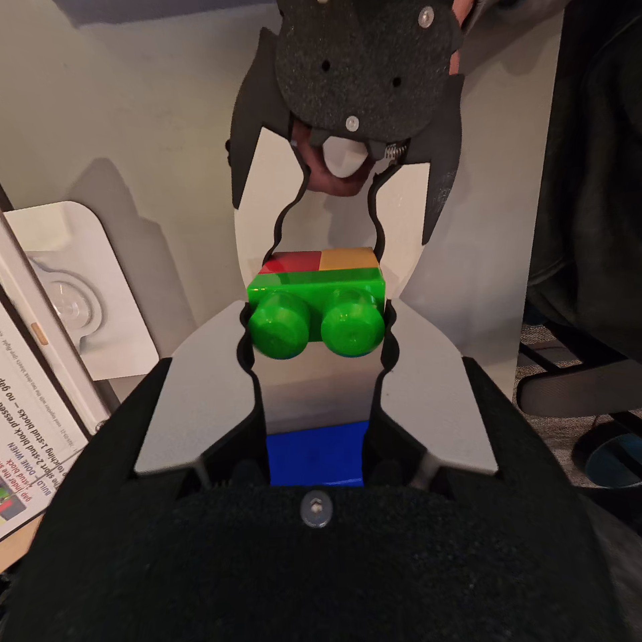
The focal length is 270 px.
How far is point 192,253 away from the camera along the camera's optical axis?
1.053ft

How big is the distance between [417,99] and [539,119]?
248mm

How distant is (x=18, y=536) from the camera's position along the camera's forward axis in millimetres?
222

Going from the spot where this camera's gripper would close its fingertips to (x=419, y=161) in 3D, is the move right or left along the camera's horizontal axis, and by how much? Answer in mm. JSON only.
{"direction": "right", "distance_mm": 49}

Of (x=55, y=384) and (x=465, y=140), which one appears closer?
(x=55, y=384)

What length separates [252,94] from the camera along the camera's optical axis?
0.392ft

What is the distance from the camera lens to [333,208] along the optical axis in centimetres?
29.9

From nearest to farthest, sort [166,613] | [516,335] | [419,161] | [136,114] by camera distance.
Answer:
[166,613] → [419,161] → [136,114] → [516,335]

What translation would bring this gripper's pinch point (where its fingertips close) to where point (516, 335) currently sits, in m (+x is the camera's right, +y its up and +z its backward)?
(0.255, -0.029, -0.207)

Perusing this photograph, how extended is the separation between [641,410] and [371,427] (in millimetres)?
1925

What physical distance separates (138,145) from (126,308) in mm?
189

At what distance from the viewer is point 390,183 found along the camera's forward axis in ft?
0.44

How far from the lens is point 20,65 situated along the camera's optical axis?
256mm

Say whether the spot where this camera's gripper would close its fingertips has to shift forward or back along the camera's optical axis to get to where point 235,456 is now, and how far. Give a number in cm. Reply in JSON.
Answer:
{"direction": "back", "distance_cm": 7.5}

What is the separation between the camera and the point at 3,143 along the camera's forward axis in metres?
0.28

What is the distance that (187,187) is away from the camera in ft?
0.96

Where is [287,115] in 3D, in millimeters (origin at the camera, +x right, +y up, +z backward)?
(-15, 94, -123)

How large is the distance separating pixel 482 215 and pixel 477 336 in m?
0.15

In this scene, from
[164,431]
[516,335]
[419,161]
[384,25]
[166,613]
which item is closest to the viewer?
[166,613]

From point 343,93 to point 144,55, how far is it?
0.878ft

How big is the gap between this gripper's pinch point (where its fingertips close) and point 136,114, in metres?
0.30

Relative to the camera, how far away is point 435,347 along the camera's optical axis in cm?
9.4

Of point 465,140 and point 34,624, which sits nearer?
point 34,624

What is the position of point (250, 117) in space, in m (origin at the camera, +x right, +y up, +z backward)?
(-0.032, 0.093, -0.123)

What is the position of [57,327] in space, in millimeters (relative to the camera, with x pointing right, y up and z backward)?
(-212, -5, -217)

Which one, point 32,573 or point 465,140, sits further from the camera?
point 465,140

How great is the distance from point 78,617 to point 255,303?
101 mm
